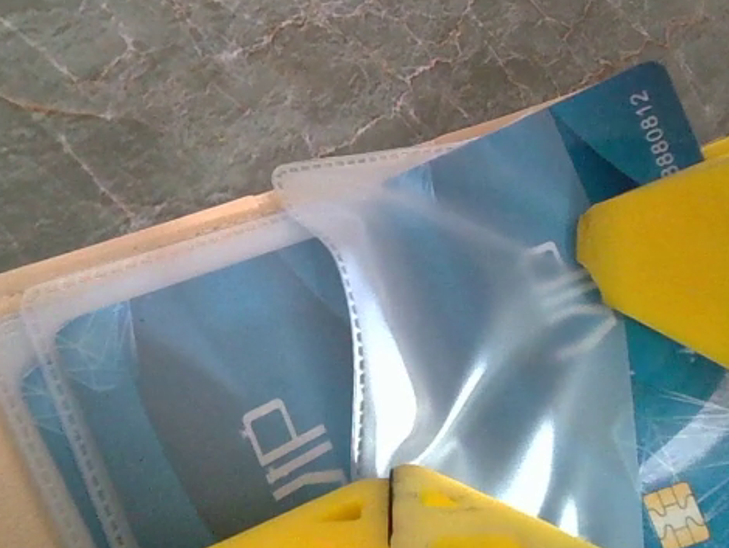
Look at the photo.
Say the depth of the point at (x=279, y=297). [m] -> Roughly 0.103 meters from the viewpoint.
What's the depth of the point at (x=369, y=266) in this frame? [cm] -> 10.9 centimeters, roughly.
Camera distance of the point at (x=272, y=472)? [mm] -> About 95 millimeters.
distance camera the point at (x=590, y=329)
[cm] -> That's 11.2 centimeters.
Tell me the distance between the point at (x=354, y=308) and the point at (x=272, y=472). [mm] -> I get 30 millimeters.
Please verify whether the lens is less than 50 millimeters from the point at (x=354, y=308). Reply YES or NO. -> NO
